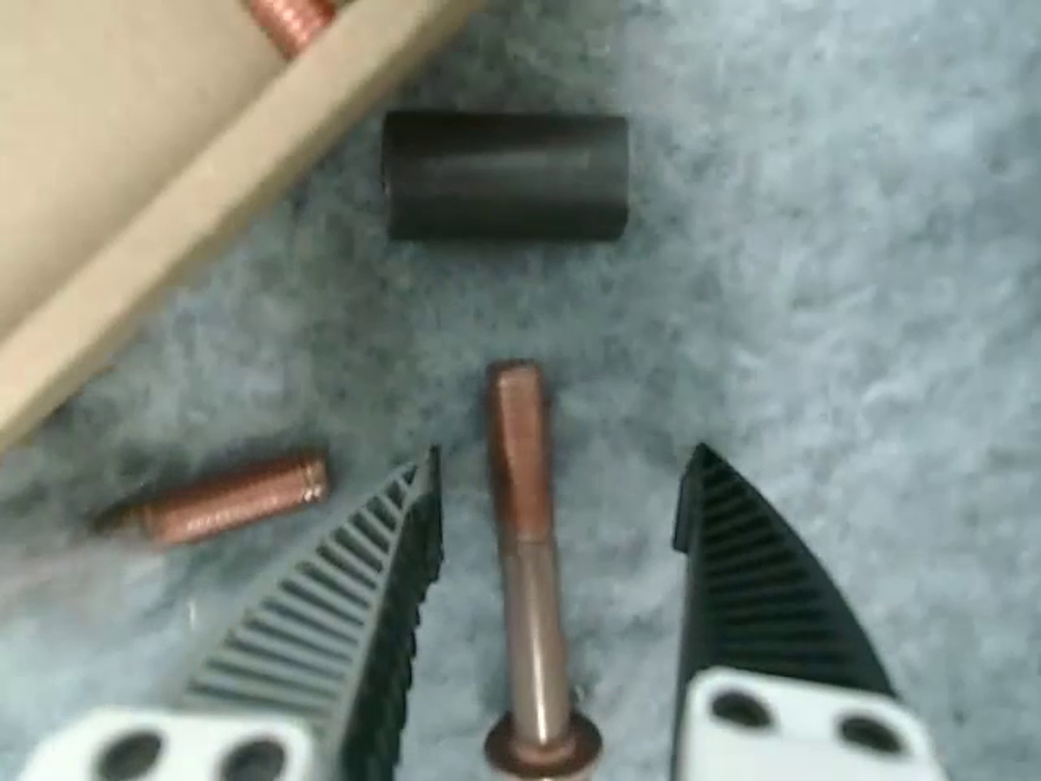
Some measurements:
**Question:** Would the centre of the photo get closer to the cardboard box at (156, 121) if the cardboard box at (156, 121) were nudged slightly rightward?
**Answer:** yes

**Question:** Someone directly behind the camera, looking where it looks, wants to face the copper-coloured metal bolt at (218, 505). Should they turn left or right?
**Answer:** left

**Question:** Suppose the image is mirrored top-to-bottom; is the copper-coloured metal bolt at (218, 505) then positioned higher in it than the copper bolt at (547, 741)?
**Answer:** no

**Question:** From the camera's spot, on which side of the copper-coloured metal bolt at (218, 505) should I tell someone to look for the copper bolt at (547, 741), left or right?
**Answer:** right

